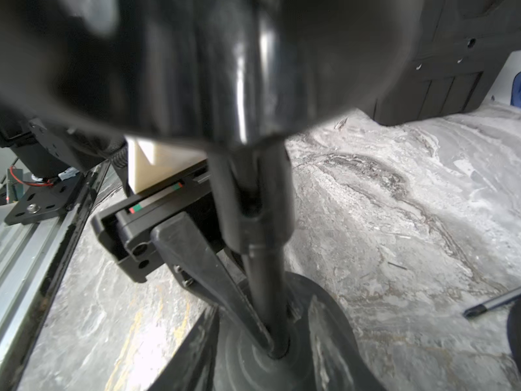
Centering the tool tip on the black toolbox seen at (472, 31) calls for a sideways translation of 0.282 metres to the right.
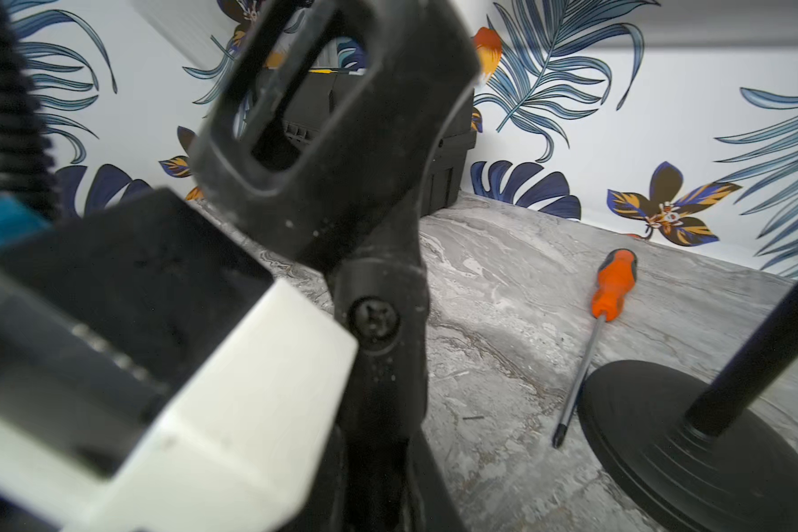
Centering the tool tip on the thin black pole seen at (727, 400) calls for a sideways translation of 0.196 metres to the right.
